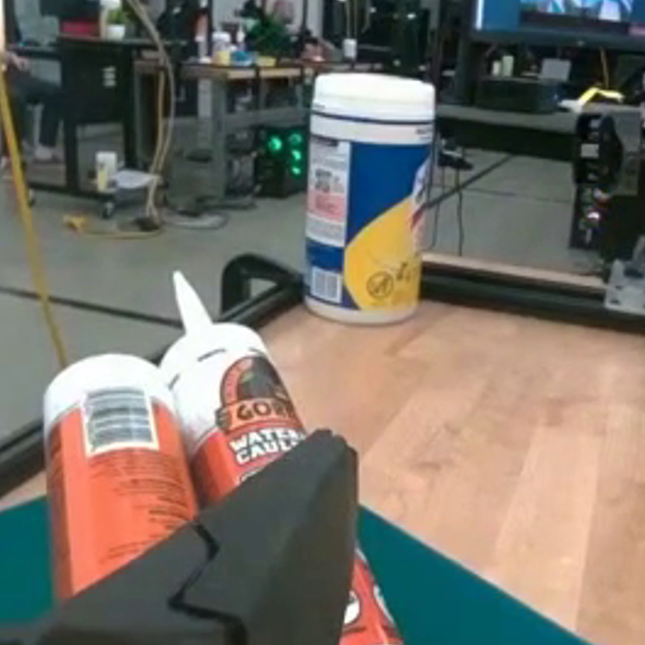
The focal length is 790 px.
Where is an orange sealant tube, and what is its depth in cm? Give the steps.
Pixel: (120, 492)
Edge pixels: (47, 480), (186, 470)
Size in pixels = √((186 - 47)² + (480 - 470)²) = 139 px
Actual size ≈ 4.6 cm
Distance = focal length · actual size / size in pixels = 790 · 4.6 / 139 = 26.1 cm
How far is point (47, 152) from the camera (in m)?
5.040
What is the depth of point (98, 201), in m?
4.515
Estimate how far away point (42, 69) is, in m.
4.613
